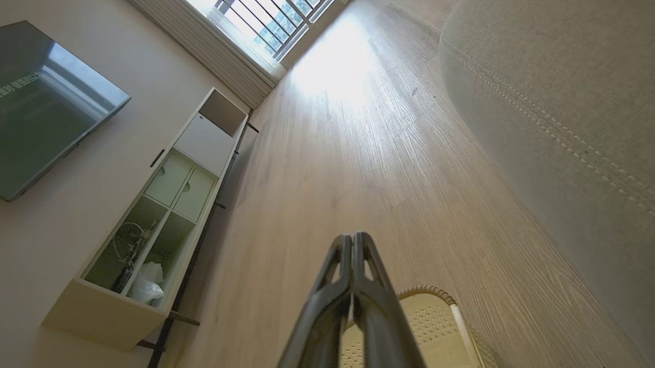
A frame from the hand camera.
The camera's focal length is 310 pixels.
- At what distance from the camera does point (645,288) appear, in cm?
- About 14.1 cm.
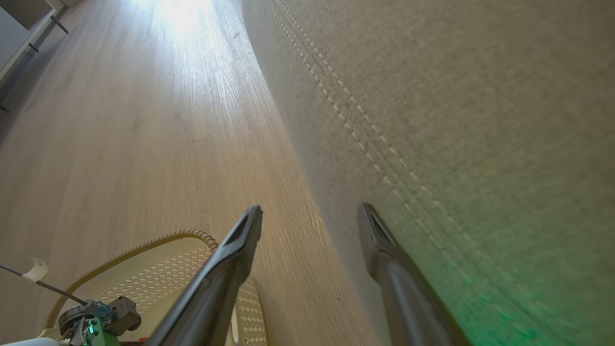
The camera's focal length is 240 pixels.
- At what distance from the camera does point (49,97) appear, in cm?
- About 116.2 cm.
